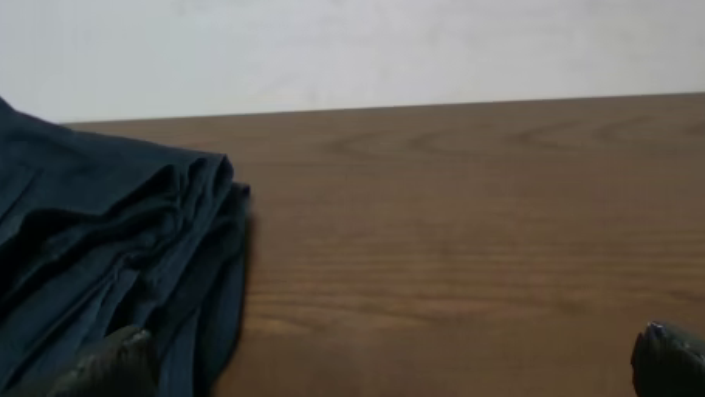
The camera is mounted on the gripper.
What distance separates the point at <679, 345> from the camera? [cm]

8.0

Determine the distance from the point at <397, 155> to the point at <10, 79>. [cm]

46.2

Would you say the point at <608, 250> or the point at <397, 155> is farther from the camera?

point at <397, 155>

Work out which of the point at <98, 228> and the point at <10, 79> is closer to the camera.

point at <98, 228>

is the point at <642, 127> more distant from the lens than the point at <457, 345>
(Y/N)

Y

